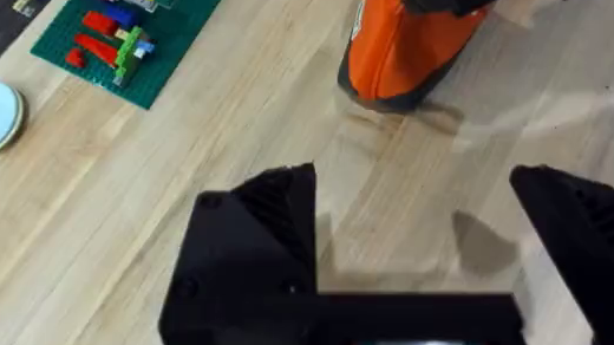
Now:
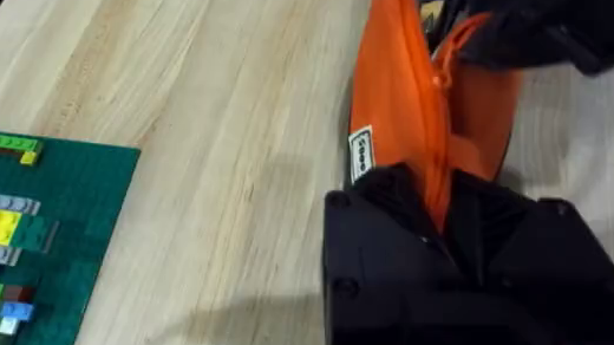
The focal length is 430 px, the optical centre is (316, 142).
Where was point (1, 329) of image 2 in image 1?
[136, 53]
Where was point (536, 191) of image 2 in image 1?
[469, 68]
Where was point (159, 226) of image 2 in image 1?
[230, 29]
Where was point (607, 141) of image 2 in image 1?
[534, 50]
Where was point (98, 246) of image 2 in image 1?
[193, 31]
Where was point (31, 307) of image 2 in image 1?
[153, 46]
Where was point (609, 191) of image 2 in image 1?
[518, 80]
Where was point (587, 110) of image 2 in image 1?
[531, 27]
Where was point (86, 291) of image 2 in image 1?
[181, 52]
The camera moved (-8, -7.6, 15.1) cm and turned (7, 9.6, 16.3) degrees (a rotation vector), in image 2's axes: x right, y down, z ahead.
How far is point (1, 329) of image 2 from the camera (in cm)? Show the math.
Match in image 1: (136, 53)
Lens distortion: small
Corrected for the turn = (136, 53) rotated by (-7, -9.6, -16.3) degrees = (35, 169)
Parallax in y = 169 - 329 = -160 px
Pixels from centre = 169 - 142 = 27 px
Depth = (focal length * move down - pixels from centre * move ahead) / parallax = (430 * (-7.6) - 27 * 15.1) / (-160) = (-3268 - 407.7) / (-160) = -3675.7 / (-160) = 23.0 cm
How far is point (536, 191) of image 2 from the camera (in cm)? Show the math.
Match in image 1: (469, 68)
Lens distortion: small
Corrected for the turn = (469, 68) rotated by (-7, -9.6, -16.3) degrees = (373, 95)
Parallax in x = 373 - 536 = -163 px
Pixels from centre = 373 - 316 = 57 px
Depth = (focal length * move right - pixels from centre * move ahead) / parallax = (430 * (-8) - 57 * 15.1) / (-163) = (-3440 - 860.7) / (-163) = -4300.7 / (-163) = 26.4 cm
